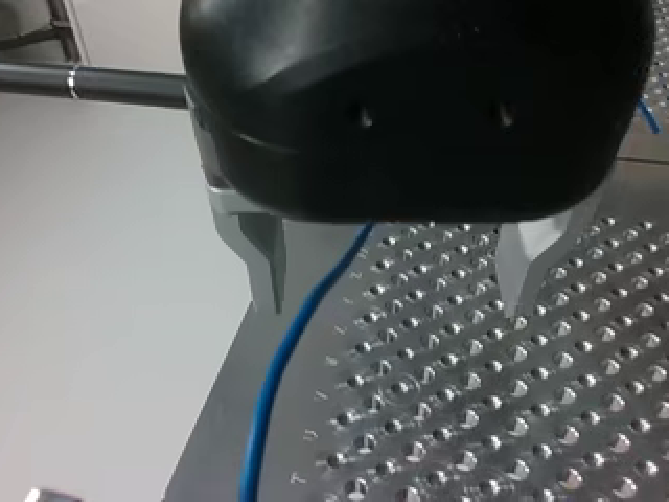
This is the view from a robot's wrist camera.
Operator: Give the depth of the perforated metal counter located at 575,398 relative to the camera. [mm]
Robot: The perforated metal counter located at 575,398 sits about 271 millimetres away.
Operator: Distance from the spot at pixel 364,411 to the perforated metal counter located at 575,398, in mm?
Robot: My estimate is 91 millimetres.
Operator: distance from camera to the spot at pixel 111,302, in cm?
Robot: About 126.5 centimetres from the camera.
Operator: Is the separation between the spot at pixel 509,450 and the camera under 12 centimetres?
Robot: no
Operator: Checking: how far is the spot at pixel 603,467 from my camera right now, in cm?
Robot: It's roughly 24.5 centimetres from the lens.
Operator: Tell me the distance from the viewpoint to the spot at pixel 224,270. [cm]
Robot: Roughly 132.8 centimetres.
